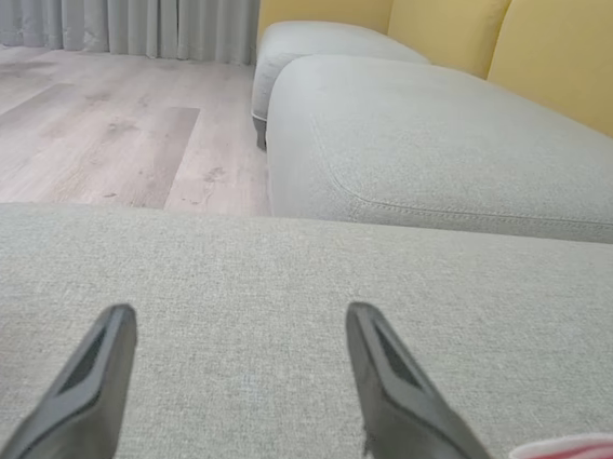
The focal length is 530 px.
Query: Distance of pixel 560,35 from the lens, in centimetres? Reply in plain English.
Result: In this image, the depth of pixel 560,35 is roughly 132 cm.
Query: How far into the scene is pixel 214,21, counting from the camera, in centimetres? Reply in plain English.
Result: The camera sees pixel 214,21 at a depth of 357 cm.
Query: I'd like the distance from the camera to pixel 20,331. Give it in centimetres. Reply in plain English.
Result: The z-distance from the camera to pixel 20,331 is 25 cm.
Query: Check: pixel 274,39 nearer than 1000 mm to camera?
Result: No.
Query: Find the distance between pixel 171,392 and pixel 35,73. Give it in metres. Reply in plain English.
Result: Measured point to point, pixel 171,392 and pixel 35,73 are 2.95 m apart.
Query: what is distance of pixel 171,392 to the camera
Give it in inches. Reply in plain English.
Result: Seen from the camera, pixel 171,392 lies at a depth of 9 in.
